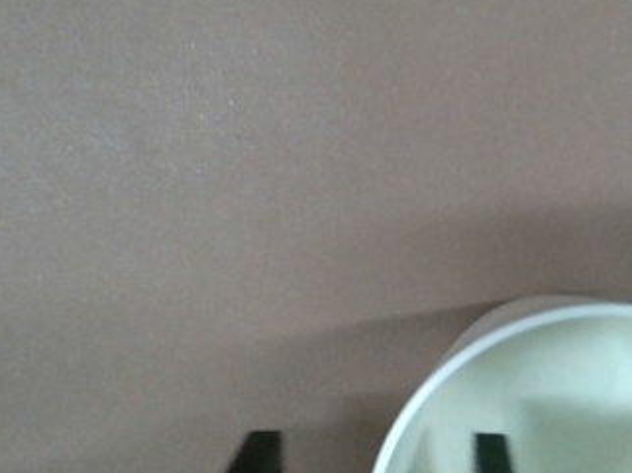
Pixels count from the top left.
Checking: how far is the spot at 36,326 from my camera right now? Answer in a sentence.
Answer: That's 22 cm.
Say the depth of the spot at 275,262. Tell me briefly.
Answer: Estimated at 21 cm.
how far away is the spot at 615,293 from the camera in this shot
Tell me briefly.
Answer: Estimated at 19 cm.
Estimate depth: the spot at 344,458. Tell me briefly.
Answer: About 21 cm from the camera.
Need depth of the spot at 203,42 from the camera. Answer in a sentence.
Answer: The camera is 21 cm from the spot at 203,42.
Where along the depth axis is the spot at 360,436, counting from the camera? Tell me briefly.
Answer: 21 cm from the camera.
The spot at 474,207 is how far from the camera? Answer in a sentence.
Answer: Its depth is about 20 cm.
